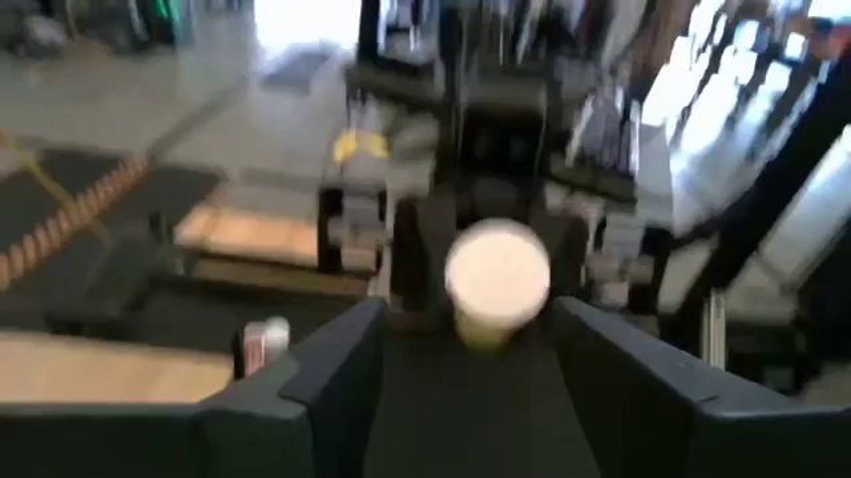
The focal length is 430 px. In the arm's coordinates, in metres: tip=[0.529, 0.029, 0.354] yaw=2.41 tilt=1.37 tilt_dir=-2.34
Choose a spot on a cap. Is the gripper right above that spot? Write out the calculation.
Cap: at (495, 271)
Going straight down, the gripper lands: below the image
Gap right in the image: about 0.005 m
Gap up in the image: about 0.008 m
Image right, in the arm's axes = (cos(yaw), sin(yaw)) = (cos(2.41), sin(2.41)) = (-0.744, 0.668)
Image up, in the arm's axes = (-sin(yaw), cos(yaw)) = (-0.668, -0.744)
Move = gap right * image right + gap up * image up = 0.005 * (-0.744, 0.668) + 0.008 * (-0.668, -0.744) = (-0.009, -0.003) m
Target = tip + move = (0.529, 0.029) + (-0.009, -0.003) = (0.520, 0.026) m
Distance to move = sqrt((-0.009)^2 + (-0.003)^2) = 0.009 m
Lined up (within 0.02 m)? 0.009 < 0.02, so yes
